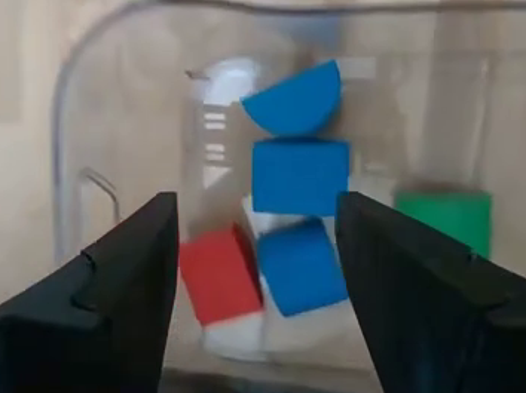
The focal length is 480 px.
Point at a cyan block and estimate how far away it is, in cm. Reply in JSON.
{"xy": [300, 166], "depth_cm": 19.0}
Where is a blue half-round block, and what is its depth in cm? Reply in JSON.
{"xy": [290, 109], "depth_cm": 18.3}
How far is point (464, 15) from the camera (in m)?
0.202
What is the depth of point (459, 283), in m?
0.064
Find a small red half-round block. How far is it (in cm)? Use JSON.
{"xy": [219, 261], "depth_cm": 20.1}
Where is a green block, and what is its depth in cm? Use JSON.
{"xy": [456, 212], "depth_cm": 19.3}
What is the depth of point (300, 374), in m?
0.230
